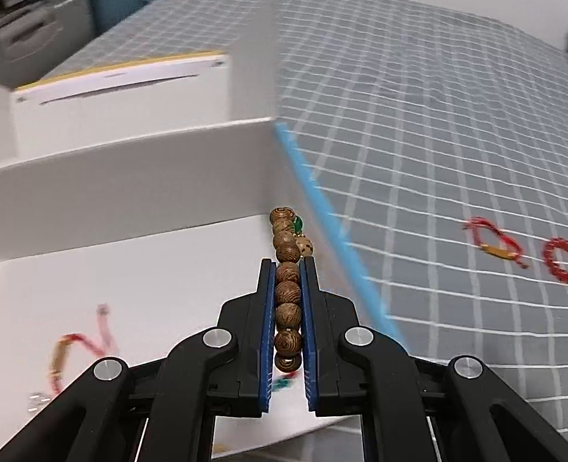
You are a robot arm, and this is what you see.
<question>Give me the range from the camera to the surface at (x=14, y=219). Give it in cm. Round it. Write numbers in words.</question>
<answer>twenty-seven centimetres</answer>
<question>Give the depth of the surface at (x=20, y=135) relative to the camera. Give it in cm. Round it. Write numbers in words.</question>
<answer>forty centimetres</answer>
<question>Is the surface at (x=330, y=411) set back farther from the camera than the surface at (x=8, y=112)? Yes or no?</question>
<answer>no</answer>
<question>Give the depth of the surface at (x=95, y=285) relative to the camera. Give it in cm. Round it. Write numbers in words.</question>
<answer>thirty-one centimetres</answer>
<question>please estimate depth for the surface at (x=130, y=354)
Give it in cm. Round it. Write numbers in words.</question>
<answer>twenty-seven centimetres</answer>
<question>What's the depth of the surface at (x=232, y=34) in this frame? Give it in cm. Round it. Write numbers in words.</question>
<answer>seventy-six centimetres</answer>
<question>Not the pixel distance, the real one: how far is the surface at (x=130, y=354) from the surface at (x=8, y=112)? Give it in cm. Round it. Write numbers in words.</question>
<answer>thirty-nine centimetres</answer>
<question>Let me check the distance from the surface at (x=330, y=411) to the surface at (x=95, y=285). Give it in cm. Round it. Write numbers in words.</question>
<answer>thirty-one centimetres</answer>
